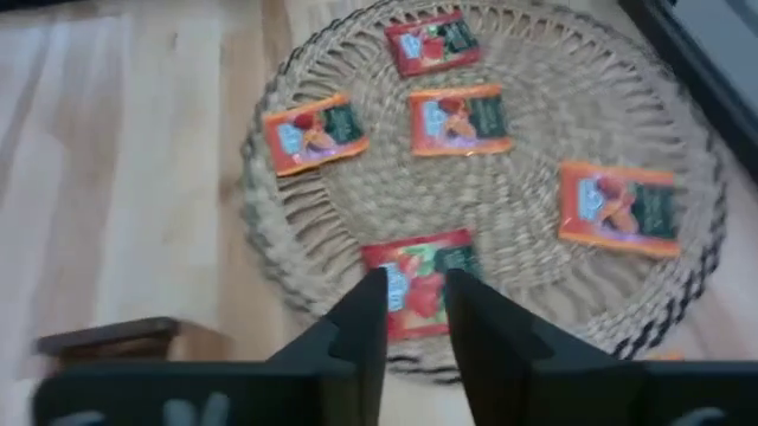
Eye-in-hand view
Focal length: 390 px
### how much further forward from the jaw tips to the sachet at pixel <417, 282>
Around 4.9 in forward.

